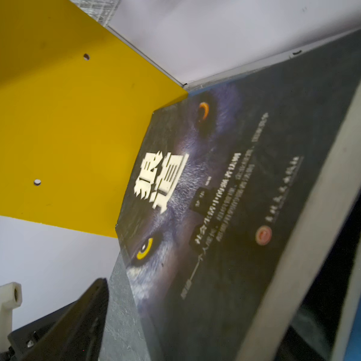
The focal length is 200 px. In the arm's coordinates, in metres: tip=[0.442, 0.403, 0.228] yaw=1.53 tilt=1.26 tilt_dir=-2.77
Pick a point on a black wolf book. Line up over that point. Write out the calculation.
Black wolf book: pixel (223, 187)
Spot straight below the gripper: (170, 289)
Gap right in the image ≈ 0.036 m
Gap up in the image ≈ 0.035 m
Image right, in the arm's axes = (cos(yaw), sin(yaw)) = (cos(1.53), sin(1.53)) = (0.041, 0.999)
Image up, in the arm's axes = (-sin(yaw), cos(yaw)) = (-0.999, 0.041)
Move = gap right × image right + gap up × image up = 0.036 × (0.041, 0.999) + 0.035 × (-0.999, 0.041) = (-0.033, 0.037) m
New position = tip + move = (0.442, 0.403) + (-0.033, 0.037) = (0.409, 0.440) m
Length of the move = √((-0.033)² + 0.037²) = 0.050 m
Already lined up (within 0.02 m)? 0.050 ≥ 0.02, so no
